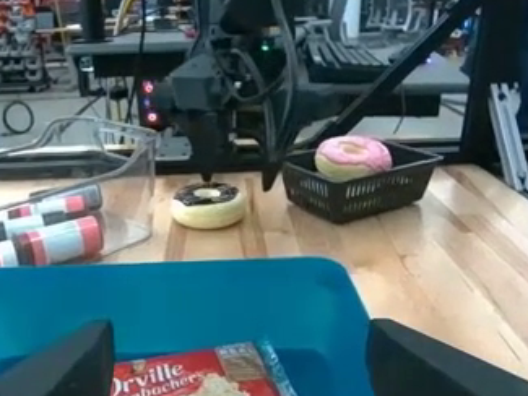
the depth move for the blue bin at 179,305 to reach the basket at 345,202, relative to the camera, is farther
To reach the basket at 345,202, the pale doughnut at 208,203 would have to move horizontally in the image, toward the right.
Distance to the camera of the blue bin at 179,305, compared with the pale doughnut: closer.
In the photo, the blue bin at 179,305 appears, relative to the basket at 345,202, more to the left.
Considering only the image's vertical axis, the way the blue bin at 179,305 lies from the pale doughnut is down.
